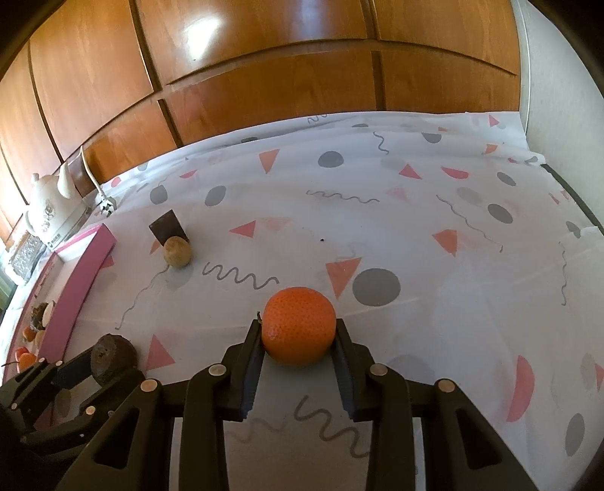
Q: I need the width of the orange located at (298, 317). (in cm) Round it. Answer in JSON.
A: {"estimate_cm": 3}
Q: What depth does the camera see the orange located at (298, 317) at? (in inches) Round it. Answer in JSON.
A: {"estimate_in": 4}
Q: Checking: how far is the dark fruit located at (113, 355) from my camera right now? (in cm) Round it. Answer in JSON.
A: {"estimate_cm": 11}
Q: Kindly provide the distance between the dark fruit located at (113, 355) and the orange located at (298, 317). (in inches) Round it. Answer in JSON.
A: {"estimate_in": 5}
